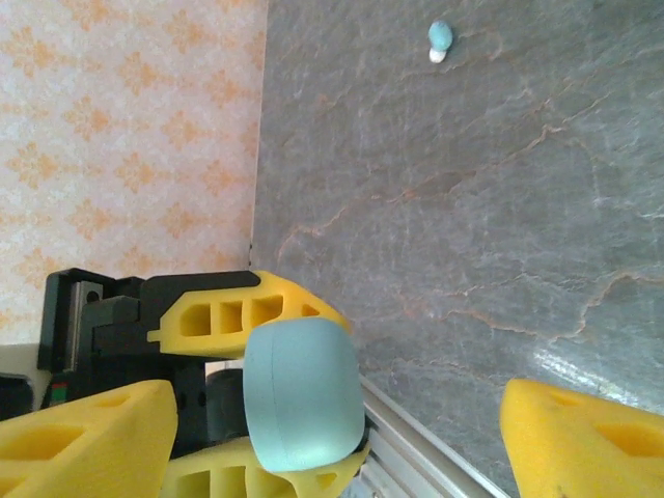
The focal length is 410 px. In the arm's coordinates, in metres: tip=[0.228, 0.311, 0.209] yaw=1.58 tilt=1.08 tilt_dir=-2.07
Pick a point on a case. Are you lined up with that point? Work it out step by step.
Case: pixel (303, 394)
Going straight down, the gripper lands: right of the image
Error right in the image: about -0.014 m
Error up in the image: about -0.003 m
Image right, in the arm's axes = (cos(yaw), sin(yaw)) = (cos(1.58), sin(1.58)) = (-0.009, 1.000)
Image up, in the arm's axes = (-sin(yaw), cos(yaw)) = (-1.000, -0.009)
Move = error right * image right + error up * image up = -0.014 * (-0.009, 1.000) + (-0.003) * (-1.000, -0.009) = (0.003, -0.014) m
New position = tip + move = (0.228, 0.311) + (0.003, -0.014) = (0.231, 0.297) m
Length of the move = sqrt(0.003^2 + (-0.014)^2) = 0.014 m
Lined up (within 0.02 m)? 0.014 < 0.02, so yes
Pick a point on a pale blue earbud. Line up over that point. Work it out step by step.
Pale blue earbud: pixel (440, 37)
Going straight down, the gripper lands: right of the image
Error right in the image: about -0.132 m
Error up in the image: about 0.185 m
Image right, in the arm's axes = (cos(yaw), sin(yaw)) = (cos(1.58), sin(1.58)) = (-0.009, 1.000)
Image up, in the arm's axes = (-sin(yaw), cos(yaw)) = (-1.000, -0.009)
Move = error right * image right + error up * image up = -0.132 * (-0.009, 1.000) + 0.185 * (-1.000, -0.009) = (-0.184, -0.134) m
New position = tip + move = (0.228, 0.311) + (-0.184, -0.134) = (0.044, 0.177) m
Length of the move = sqrt((-0.184)^2 + (-0.134)^2) = 0.228 m
Lined up before the move (within 0.02 m)? 0.228 >= 0.02, so no
